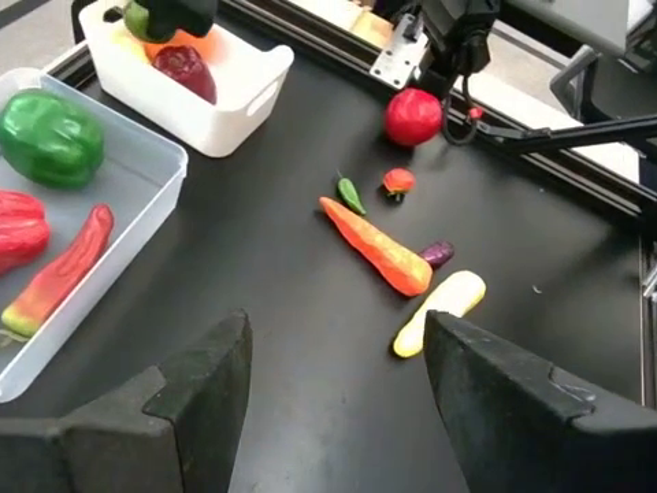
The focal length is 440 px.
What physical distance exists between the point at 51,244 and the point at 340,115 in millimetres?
374

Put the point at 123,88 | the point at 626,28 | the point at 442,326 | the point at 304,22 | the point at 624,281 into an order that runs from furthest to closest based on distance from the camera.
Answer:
the point at 626,28 > the point at 304,22 > the point at 624,281 > the point at 123,88 > the point at 442,326

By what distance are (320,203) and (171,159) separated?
0.533 ft

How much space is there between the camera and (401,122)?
55.0 centimetres

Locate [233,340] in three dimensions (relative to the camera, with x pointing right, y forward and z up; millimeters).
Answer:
(-19, 85, -18)

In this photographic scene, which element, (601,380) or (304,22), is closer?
(601,380)

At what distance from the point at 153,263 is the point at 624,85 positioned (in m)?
1.626

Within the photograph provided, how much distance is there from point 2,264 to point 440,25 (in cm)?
51.8

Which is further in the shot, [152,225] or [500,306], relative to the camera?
[500,306]

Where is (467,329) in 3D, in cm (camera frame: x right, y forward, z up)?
(2.9, 9.4, -1.7)

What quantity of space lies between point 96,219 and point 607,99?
4.967 ft

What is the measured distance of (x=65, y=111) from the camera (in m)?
0.379

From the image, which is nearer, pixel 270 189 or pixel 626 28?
pixel 270 189

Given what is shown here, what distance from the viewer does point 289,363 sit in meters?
0.400

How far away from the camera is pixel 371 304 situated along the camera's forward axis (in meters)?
0.457

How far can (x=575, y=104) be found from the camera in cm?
142.8

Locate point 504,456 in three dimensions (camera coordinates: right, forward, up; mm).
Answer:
(29, 74, -35)

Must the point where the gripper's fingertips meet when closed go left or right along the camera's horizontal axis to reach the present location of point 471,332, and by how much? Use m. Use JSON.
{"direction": "right", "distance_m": 0.026}

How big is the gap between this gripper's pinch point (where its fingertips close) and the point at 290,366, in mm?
305

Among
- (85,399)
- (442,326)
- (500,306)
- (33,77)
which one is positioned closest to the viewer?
(442,326)

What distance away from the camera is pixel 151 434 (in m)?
0.052

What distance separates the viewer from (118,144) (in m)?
0.425

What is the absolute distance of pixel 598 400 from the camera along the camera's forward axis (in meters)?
0.065

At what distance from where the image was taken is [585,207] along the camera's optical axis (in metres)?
0.639

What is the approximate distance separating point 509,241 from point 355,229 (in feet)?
0.702

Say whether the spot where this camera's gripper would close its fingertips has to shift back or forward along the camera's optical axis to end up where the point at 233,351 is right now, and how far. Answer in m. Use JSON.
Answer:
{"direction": "back", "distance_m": 0.026}

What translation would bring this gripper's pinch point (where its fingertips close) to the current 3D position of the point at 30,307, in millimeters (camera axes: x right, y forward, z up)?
(-228, 209, -26)
